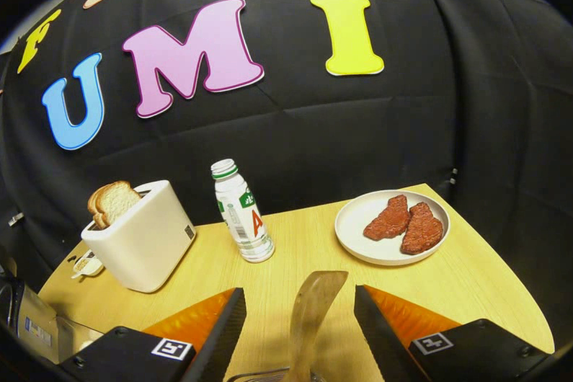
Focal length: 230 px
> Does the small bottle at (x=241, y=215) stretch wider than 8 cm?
no
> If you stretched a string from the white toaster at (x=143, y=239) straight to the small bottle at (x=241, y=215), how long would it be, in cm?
19.6 cm
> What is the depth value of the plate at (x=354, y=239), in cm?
37.5 cm
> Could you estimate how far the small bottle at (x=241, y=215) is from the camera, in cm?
34.5 cm
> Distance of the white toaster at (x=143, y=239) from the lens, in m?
0.337 m
